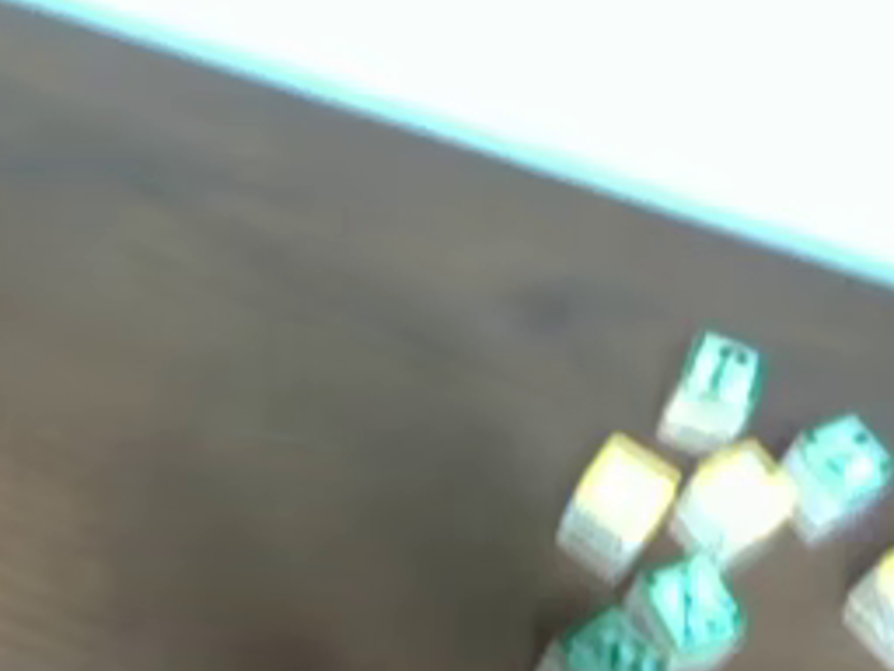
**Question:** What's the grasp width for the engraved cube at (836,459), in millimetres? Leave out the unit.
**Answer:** 41

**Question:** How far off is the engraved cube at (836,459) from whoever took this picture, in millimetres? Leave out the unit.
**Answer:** 442

